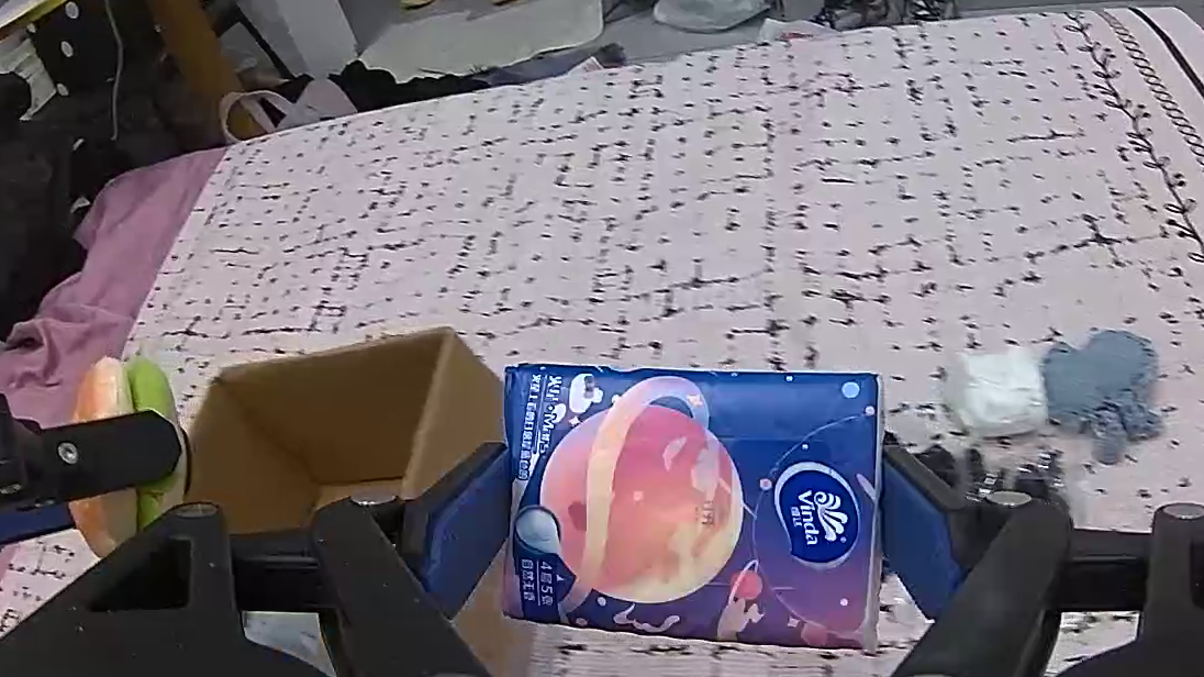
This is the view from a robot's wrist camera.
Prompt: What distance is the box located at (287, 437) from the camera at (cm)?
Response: 37.6 cm

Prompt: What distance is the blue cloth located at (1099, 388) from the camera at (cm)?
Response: 34.3 cm

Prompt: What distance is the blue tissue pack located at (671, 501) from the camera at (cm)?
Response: 11.9 cm

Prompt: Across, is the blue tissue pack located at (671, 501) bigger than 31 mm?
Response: yes

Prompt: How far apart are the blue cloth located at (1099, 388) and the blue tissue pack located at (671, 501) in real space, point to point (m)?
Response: 0.295 m

